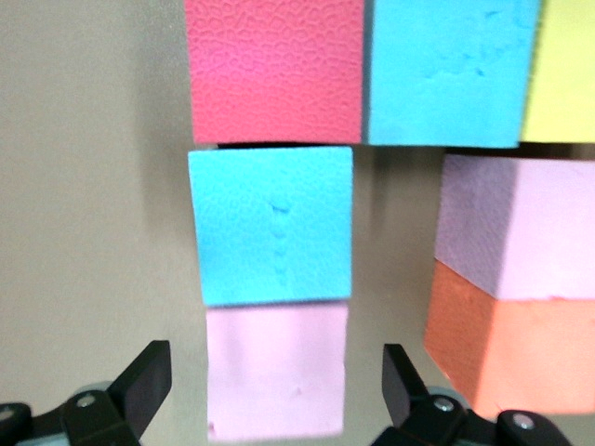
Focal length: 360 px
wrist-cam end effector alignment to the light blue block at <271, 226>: Left: 1 millimetre / up: 65 millimetres.
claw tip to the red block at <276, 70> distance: 123 millimetres.
